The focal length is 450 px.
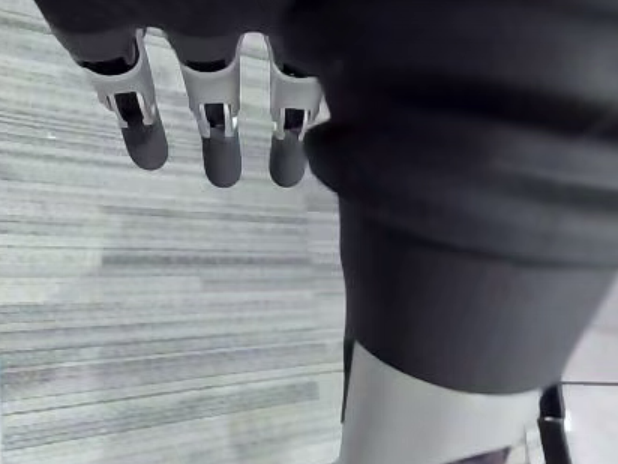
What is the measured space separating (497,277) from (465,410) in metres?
0.022

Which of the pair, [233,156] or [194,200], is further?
[194,200]

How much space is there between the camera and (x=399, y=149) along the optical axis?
0.052m

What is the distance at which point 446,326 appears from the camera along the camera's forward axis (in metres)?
0.055

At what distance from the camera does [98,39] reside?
0.108m

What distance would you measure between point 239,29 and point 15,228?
575 millimetres

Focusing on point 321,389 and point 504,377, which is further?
point 321,389

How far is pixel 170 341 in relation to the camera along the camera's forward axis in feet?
2.044

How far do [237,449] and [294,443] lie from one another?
9.2 cm

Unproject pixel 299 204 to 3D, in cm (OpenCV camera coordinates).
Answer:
(-1.7, -4.5, 77.7)

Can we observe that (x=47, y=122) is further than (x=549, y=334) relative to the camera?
Yes

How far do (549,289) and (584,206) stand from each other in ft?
0.039

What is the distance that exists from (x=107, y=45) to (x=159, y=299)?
0.555 metres

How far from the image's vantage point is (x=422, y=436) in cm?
6.5

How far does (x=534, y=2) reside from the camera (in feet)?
0.148

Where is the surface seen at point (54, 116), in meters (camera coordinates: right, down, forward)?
(-0.336, -0.152, 0.604)

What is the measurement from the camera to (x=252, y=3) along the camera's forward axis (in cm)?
7.9

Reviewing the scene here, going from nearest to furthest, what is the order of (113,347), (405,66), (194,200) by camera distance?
(405,66) → (113,347) → (194,200)

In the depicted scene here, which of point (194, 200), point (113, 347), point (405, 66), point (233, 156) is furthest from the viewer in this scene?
point (194, 200)

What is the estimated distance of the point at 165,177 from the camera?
665 mm

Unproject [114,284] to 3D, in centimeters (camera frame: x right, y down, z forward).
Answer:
(-25.8, 7.0, 60.1)

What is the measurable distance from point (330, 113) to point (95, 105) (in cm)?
66.3

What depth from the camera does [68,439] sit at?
54.3 cm
